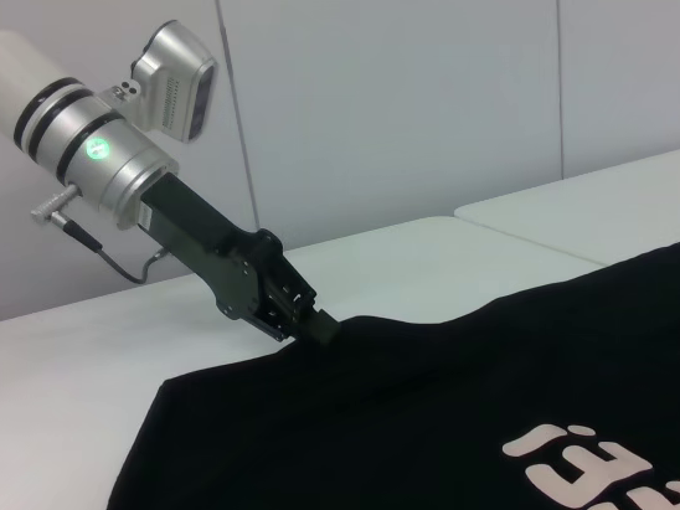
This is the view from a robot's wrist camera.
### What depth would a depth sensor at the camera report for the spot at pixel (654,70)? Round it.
37 inches.

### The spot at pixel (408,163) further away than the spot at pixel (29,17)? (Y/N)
Y.

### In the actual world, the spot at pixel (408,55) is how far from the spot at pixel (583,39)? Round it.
9 inches.

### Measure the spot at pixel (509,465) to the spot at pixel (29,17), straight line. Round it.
23 inches.

